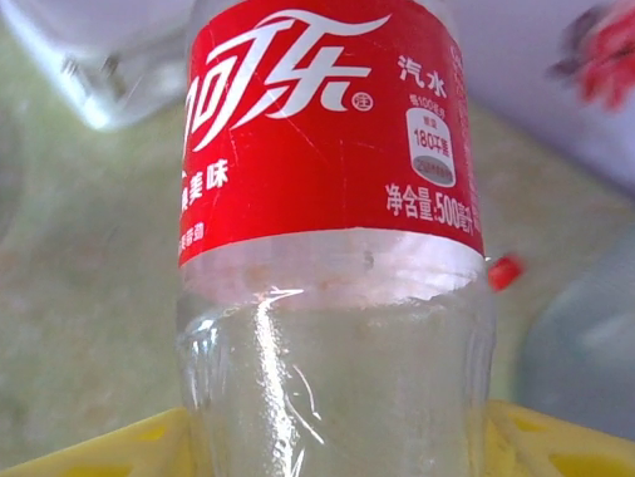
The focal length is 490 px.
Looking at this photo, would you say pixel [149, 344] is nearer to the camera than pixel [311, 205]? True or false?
False
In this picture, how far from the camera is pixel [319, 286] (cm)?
About 7.4cm
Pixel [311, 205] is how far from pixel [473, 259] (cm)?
About 3.1cm
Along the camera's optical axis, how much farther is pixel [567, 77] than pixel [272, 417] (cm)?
About 36.3cm
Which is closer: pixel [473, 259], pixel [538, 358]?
Pixel [473, 259]
